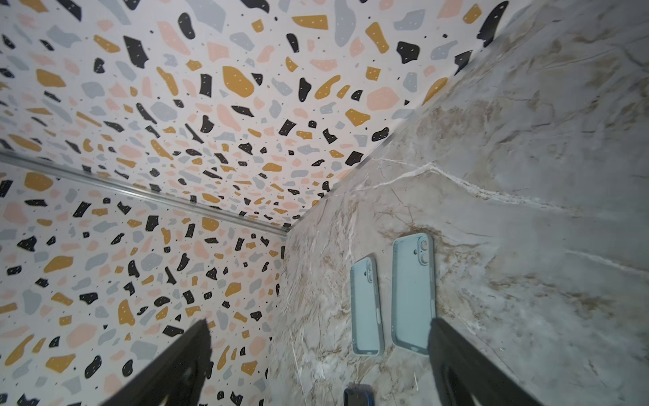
Should the hand be moved left or right to match up with the phone case seen at [413, 258]?
right
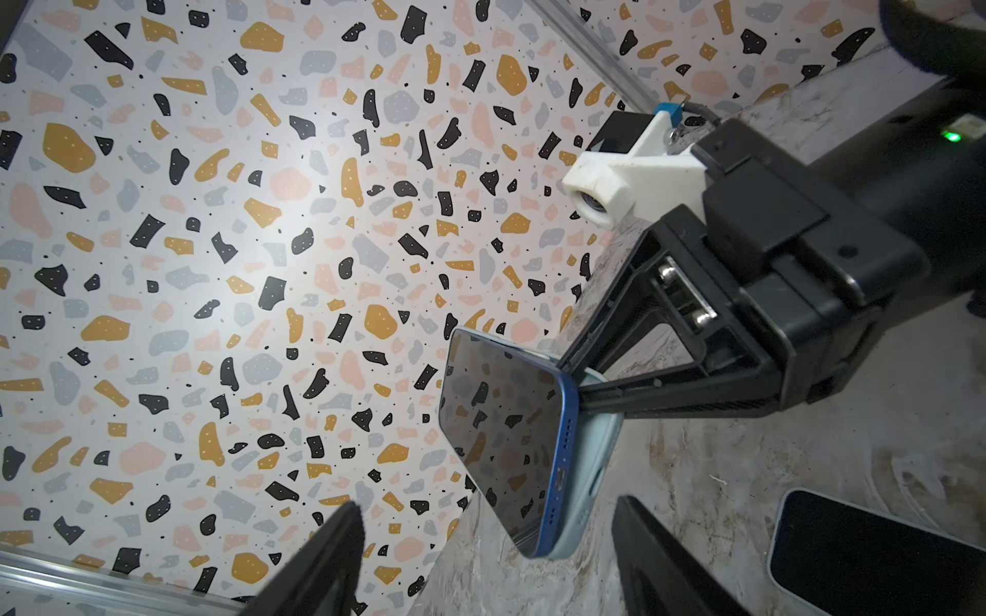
Should the hand be moved left or right to match up with the blue phone seen at [508, 407]?
right
